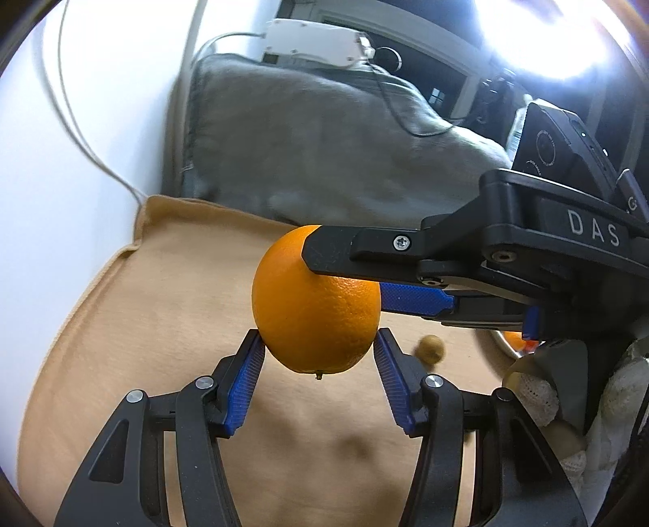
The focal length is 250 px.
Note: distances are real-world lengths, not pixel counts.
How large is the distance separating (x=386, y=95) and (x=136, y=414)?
0.300 m

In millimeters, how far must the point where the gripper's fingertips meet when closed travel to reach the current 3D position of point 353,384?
83

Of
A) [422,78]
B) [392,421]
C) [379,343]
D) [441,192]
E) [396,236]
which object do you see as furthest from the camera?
[422,78]

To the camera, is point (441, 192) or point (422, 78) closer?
point (441, 192)

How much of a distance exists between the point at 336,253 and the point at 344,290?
0.054 ft

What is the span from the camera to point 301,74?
20.5cm

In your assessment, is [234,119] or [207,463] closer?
[207,463]

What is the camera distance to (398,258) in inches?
2.92

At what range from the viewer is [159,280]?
19.8 centimetres

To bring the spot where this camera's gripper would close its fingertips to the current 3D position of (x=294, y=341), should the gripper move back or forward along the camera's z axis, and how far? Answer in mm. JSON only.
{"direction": "back", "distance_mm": 36}

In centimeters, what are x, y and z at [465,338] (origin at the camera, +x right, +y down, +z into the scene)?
(17.3, 8.3, 25.3)

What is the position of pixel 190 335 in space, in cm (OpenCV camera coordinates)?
(-10.2, 5.2, 17.4)

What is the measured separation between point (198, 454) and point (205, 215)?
0.257 metres

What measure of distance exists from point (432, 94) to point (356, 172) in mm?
908

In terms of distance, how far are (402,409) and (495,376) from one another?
9.71 inches

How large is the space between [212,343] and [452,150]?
31.3 centimetres

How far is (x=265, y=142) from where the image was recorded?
24.3 centimetres

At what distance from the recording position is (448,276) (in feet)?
0.216

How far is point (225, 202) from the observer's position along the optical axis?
10.88 inches

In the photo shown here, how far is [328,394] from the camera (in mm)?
173

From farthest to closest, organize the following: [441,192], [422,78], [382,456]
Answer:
[422,78] → [441,192] → [382,456]

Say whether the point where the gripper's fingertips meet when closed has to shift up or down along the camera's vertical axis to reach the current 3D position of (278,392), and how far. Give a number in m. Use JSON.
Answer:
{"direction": "down", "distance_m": 0.055}

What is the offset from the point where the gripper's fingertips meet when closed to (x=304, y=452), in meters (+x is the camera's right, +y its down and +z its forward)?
(-0.010, 0.088, 0.004)

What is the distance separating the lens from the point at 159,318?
0.172 meters

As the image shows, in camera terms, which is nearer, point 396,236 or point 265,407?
point 396,236

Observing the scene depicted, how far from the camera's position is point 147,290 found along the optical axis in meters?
0.186

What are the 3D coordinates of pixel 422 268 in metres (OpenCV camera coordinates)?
(0.030, 0.000, 0.069)
